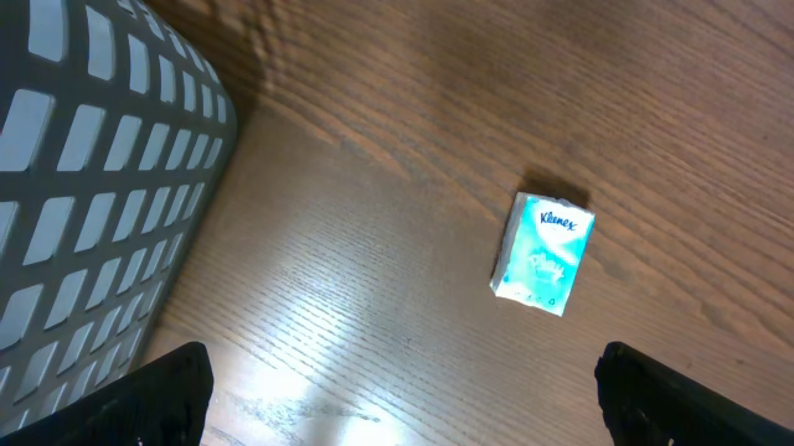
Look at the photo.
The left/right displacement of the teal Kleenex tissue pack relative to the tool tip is 10 cm to the right.
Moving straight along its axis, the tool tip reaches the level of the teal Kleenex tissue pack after 17 cm.
